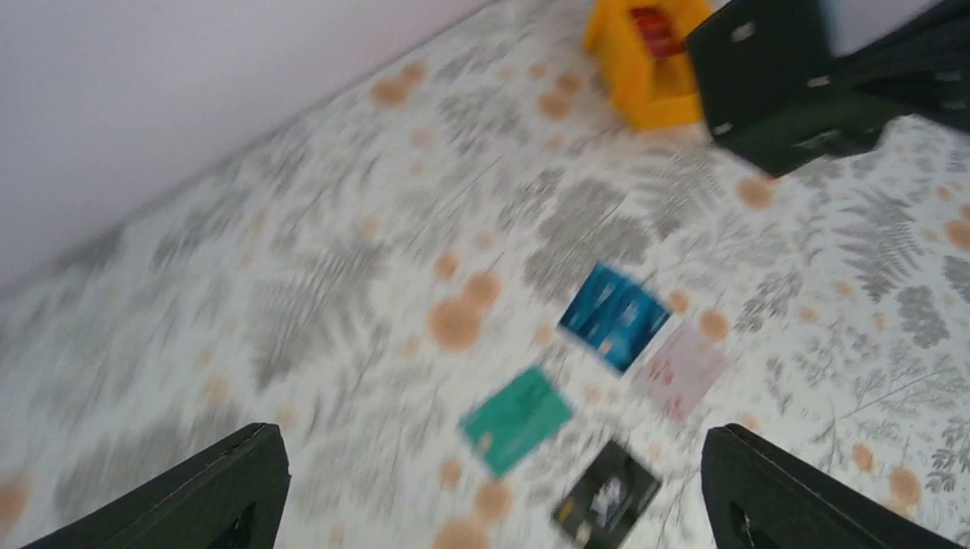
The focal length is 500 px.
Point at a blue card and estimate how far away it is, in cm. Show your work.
Pixel: (614, 317)
Edges: (580, 291), (647, 343)
Span in pixels = sqrt((647 - 580)**2 + (343 - 291)**2) = 85 px
Physical span ~ 7.6 cm
Depth = focal length * physical span / span in pixels = 500 * 7.6 / 85 = 44.7 cm
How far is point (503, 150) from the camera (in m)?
0.515
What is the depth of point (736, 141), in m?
0.338
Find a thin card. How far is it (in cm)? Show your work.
Pixel: (614, 491)
Edges: (579, 480), (634, 523)
Span in pixels = sqrt((634 - 579)**2 + (523 - 480)**2) = 70 px
Physical span ~ 5.2 cm
Depth = focal length * physical span / span in pixels = 500 * 5.2 / 70 = 37.1 cm
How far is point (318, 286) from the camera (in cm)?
42.4
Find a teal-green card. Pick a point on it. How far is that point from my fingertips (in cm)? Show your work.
Where the fingertips would meet: at (496, 452), depth ~ 9.5 cm
Teal-green card: at (523, 414), depth ~ 40.3 cm
Ahead = object depth - fingertip depth = 40.3 - 9.5 = 30.8 cm
Right of the fingertips ~ 2.8 cm
Down from the fingertips ~ 8.1 cm
Straight-line distance = sqrt(ahead**2 + right**2 + down**2) = sqrt(30.8**2 + 2.8**2 + 8.1**2) = 32.0 cm
